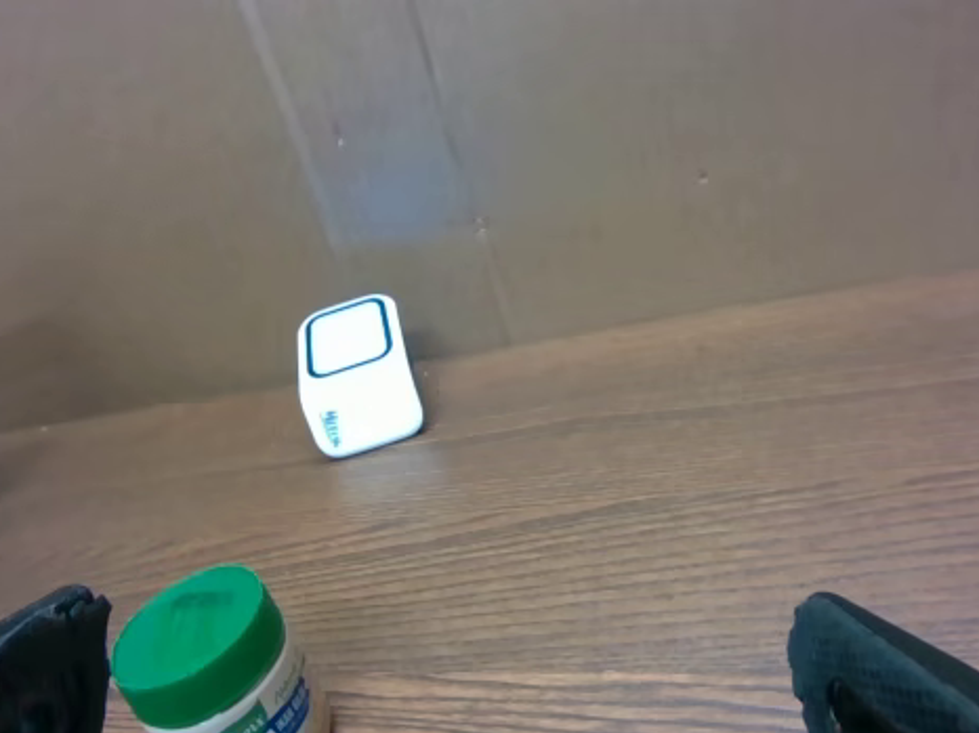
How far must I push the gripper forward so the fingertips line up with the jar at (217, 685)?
11.1 centimetres
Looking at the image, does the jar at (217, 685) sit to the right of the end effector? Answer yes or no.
no
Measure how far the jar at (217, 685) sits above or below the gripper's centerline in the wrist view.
14.2 centimetres down
